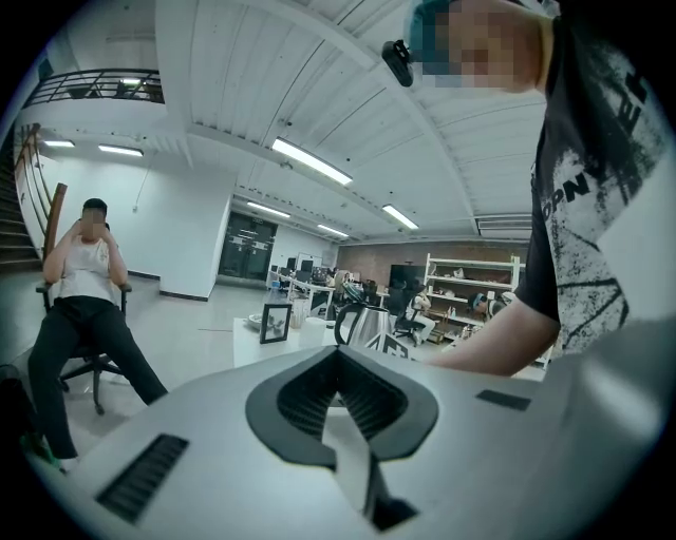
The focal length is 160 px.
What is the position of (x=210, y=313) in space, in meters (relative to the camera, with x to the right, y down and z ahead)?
(-2.215, 0.810, 2.335)

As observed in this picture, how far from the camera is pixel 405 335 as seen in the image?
294.2cm

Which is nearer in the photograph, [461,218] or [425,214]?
[461,218]

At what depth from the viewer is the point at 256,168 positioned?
271.7cm

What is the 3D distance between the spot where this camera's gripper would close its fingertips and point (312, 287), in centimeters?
313.1

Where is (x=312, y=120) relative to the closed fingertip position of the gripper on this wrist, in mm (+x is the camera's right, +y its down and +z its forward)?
(-308, -1912, 1453)

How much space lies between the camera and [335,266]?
5.634m

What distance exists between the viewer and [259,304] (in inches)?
143.99

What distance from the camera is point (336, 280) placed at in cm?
412.1

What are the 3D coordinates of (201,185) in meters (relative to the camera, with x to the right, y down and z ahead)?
(-2.793, -1.729, 2.487)

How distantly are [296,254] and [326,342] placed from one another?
4795mm

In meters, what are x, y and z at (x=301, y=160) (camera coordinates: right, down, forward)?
(-0.455, -1.421, 1.845)

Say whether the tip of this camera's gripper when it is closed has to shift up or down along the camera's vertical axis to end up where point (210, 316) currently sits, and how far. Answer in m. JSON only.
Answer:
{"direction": "down", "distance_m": 0.773}

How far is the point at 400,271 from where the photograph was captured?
4.460m

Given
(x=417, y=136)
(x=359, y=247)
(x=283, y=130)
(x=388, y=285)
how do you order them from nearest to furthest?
(x=417, y=136) < (x=283, y=130) < (x=388, y=285) < (x=359, y=247)

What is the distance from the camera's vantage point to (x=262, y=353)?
1.507 feet

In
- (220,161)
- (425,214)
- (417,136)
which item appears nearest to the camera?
(417,136)

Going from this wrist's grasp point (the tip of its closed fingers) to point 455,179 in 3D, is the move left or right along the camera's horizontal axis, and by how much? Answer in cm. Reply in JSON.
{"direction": "right", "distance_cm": 169.0}

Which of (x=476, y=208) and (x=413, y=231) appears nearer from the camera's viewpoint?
(x=476, y=208)

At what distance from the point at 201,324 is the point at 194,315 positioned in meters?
0.334

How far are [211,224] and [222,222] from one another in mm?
313

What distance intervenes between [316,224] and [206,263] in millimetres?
3359

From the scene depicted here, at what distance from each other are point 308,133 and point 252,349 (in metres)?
2.191

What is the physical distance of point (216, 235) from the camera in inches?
111.35

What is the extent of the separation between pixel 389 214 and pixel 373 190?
45.05 inches

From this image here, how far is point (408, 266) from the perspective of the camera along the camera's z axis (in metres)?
4.330

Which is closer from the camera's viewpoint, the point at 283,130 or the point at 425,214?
the point at 283,130
